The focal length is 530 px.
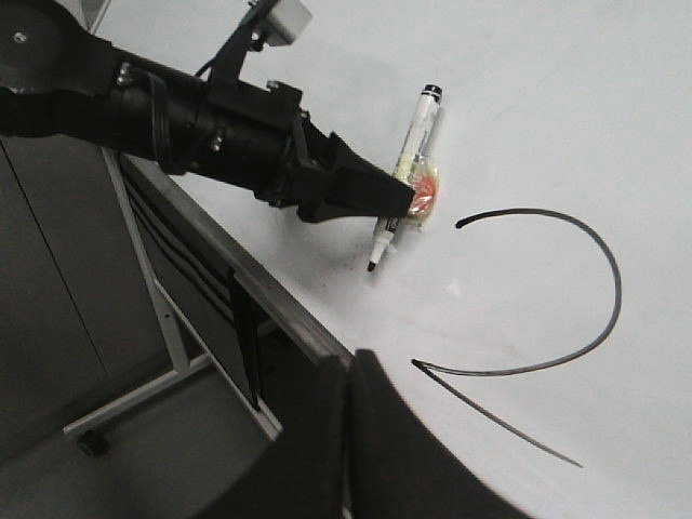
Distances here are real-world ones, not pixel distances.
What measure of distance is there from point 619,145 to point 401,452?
0.930 ft

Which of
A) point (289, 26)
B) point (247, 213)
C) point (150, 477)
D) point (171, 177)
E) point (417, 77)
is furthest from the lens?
point (150, 477)

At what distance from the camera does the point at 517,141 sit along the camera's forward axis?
0.34m

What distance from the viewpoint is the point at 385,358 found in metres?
0.37

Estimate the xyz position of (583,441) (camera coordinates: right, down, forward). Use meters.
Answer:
(0.124, 0.103, 0.284)

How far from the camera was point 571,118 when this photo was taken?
0.32 m

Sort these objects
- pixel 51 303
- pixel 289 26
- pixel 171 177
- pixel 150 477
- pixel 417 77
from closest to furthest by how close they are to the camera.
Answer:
pixel 289 26
pixel 417 77
pixel 171 177
pixel 51 303
pixel 150 477

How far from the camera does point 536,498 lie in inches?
11.49

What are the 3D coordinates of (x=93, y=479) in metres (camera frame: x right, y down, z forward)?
(-0.571, 0.514, 1.187)

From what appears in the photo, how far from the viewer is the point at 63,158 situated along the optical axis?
2.926 feet

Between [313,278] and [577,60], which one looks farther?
[313,278]

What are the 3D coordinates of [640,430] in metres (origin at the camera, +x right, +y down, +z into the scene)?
(0.146, 0.092, 0.268)

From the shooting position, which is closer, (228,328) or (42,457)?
(228,328)

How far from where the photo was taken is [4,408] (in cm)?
109.3

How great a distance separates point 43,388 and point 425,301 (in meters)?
1.07

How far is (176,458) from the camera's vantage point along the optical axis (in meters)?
1.22

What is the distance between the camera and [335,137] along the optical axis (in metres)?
0.30

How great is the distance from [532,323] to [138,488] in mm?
1142

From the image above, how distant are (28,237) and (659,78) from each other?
0.97 meters

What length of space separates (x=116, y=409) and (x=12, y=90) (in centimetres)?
116.6

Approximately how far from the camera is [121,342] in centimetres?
118.8

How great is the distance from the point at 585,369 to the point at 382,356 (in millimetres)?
134

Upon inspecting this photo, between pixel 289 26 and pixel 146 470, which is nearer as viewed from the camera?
pixel 289 26
